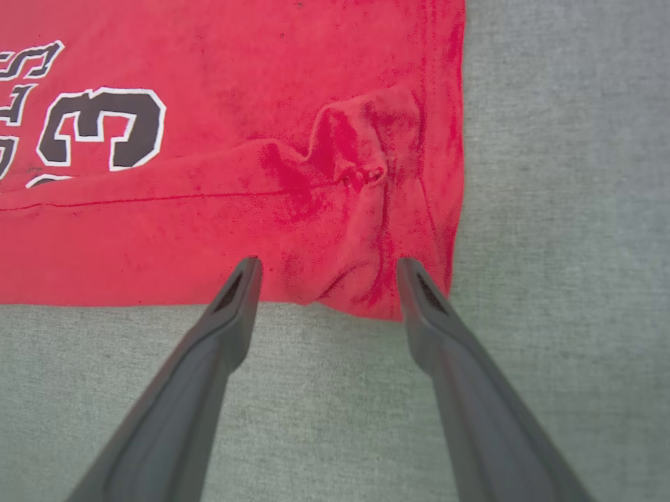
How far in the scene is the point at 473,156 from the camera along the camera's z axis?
0.138 meters

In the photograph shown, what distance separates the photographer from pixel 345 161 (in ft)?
0.456

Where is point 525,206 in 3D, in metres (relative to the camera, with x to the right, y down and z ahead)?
(0.073, -0.017, 0.133)

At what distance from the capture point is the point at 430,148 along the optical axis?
0.457 feet

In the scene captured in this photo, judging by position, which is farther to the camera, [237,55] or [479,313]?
[237,55]

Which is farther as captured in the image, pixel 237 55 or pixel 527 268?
pixel 237 55

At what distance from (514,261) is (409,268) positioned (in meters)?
0.055

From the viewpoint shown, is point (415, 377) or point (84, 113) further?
point (84, 113)

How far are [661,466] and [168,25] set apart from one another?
0.289 meters

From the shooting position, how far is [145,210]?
0.528 feet

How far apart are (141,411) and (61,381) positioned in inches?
6.18

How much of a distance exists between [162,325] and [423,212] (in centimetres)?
12.8

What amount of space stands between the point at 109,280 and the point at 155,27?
0.445ft

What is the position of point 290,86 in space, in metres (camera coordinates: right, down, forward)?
(-0.020, -0.075, 0.154)

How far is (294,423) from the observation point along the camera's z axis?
0.472 feet

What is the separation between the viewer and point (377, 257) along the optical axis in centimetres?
13.7

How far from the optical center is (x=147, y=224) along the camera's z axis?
0.161 m

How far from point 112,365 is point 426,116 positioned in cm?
18.5

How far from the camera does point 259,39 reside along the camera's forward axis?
0.160m

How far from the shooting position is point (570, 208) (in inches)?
5.11

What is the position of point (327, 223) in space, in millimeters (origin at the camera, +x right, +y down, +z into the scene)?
(-3, -12, 144)
